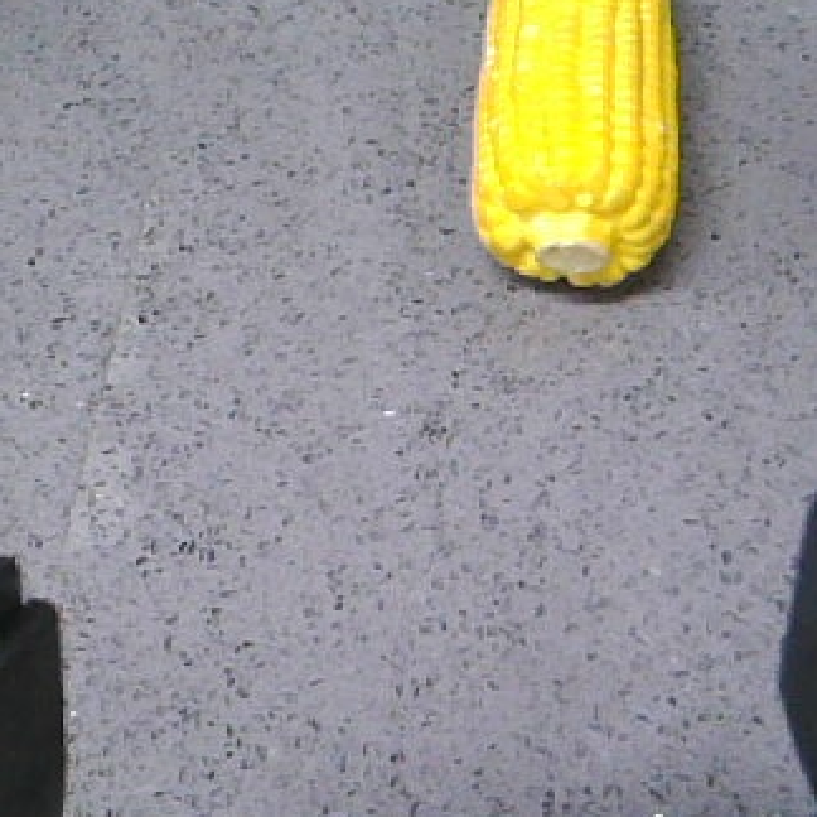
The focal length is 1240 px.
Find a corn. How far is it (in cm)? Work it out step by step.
Location: (576, 157)
Edge pixels: (485, 40), (672, 40)
Size in pixels = 672 − 485 = 187 px
True size ≈ 4.8 cm
Distance from the camera = focal length × true size ÷ size in pixels = 1240 × 4.8 ÷ 187 = 31.8 cm
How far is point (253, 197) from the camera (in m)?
0.35
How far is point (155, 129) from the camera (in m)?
0.36
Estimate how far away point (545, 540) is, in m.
0.28
